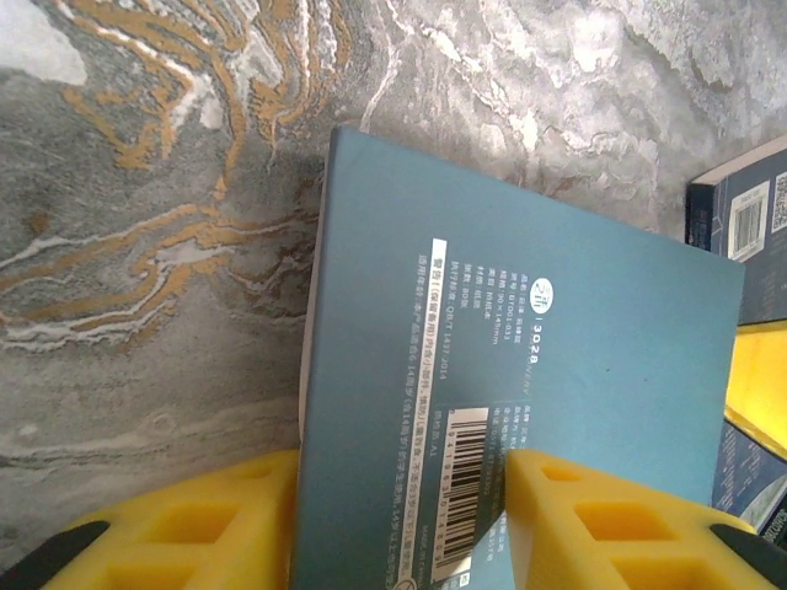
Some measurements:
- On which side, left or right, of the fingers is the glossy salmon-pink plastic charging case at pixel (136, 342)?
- No glossy salmon-pink plastic charging case in this image
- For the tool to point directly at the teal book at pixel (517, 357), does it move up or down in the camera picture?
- Up
